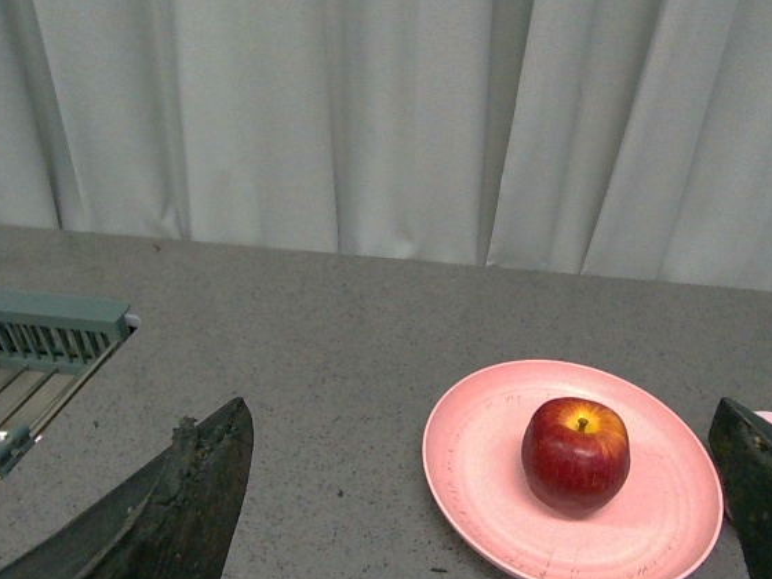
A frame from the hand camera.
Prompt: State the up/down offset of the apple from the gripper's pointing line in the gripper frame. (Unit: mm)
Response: Down: 199 mm

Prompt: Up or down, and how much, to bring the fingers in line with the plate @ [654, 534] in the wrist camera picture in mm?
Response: Down: 273 mm

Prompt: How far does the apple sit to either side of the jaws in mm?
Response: Right: 92 mm

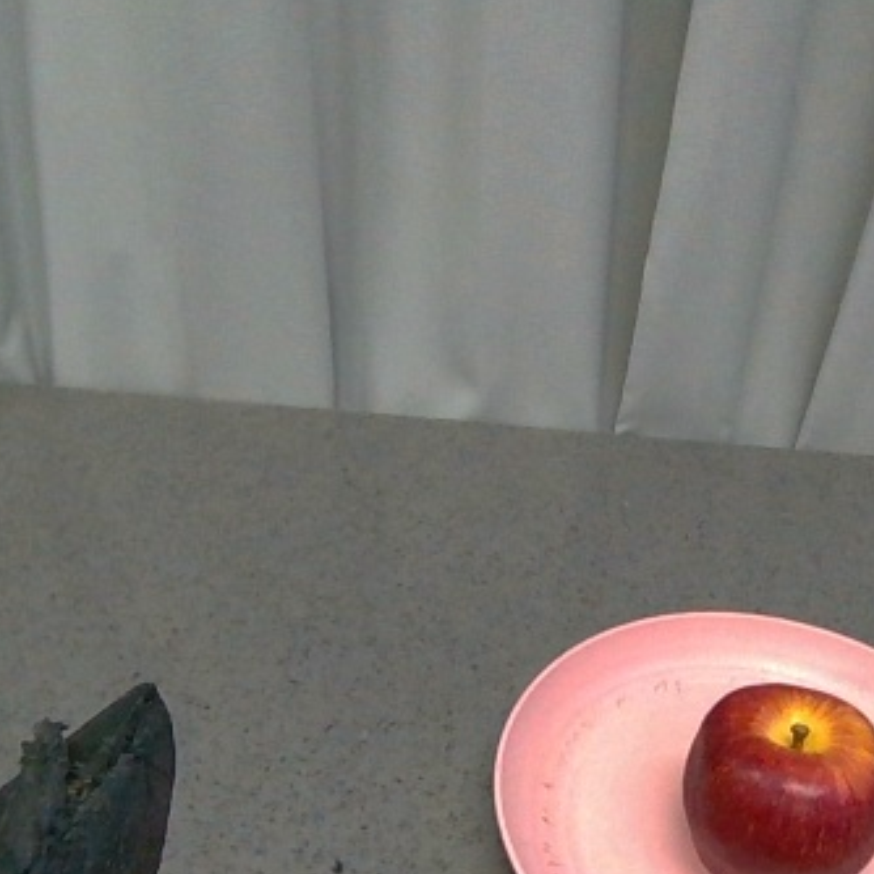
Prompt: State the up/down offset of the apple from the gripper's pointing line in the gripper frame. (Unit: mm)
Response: Down: 197 mm

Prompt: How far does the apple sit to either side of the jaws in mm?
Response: Right: 92 mm

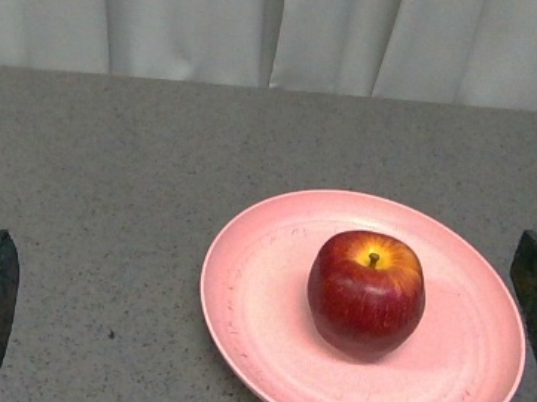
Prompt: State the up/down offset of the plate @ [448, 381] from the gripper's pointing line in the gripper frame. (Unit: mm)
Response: Down: 272 mm

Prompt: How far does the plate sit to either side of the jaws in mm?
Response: Right: 155 mm

